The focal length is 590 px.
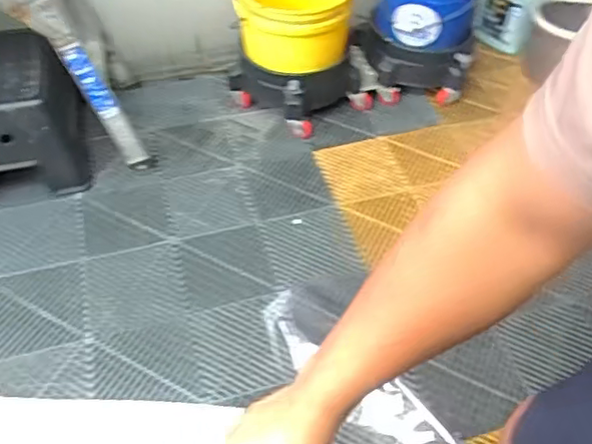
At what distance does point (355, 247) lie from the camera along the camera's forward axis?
1.333 metres

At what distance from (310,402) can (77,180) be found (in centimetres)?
115.8

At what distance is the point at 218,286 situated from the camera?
127.0 centimetres

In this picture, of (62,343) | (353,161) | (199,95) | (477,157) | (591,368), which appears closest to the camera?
(477,157)

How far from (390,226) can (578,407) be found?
0.827m

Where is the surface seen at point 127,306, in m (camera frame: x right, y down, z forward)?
(-0.347, 0.169, 1.245)

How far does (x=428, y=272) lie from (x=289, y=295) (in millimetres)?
865

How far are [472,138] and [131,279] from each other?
928mm

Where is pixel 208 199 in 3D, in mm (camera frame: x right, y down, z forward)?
(-209, -58, 1424)

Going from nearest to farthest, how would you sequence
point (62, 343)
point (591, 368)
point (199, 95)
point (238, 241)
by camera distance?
point (591, 368)
point (62, 343)
point (238, 241)
point (199, 95)

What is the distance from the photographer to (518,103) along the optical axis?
5.313 feet

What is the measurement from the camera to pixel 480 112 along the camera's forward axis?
1601 mm

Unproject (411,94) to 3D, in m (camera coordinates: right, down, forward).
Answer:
(0.317, -0.354, 1.584)

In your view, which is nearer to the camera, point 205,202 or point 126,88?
point 205,202

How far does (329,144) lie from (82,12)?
29.76 inches

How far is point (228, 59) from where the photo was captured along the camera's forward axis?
180.4 centimetres

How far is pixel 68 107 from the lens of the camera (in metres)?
1.352

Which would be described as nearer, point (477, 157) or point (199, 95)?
point (477, 157)

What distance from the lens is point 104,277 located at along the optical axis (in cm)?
128.6

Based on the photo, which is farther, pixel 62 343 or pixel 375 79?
pixel 375 79

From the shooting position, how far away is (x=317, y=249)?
4.366 feet

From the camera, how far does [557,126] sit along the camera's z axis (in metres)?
0.297

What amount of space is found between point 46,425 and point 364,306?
2.857 ft
